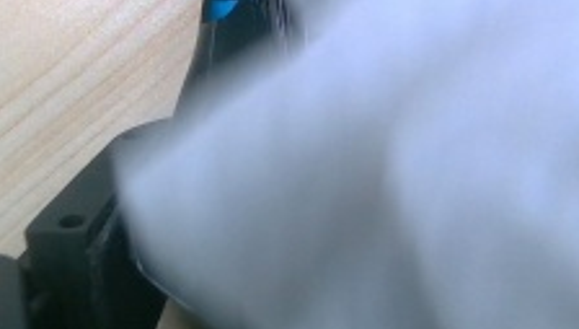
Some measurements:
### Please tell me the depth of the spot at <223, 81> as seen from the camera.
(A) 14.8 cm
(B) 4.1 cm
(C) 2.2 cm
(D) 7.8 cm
(D)

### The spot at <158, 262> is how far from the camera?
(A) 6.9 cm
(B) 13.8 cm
(A)

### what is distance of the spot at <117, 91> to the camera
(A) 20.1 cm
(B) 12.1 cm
(B)

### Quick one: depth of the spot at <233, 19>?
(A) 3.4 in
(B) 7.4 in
(A)

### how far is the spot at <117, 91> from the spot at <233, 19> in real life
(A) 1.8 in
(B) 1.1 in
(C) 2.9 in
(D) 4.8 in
(A)

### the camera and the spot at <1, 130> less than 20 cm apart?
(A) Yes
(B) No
(A)

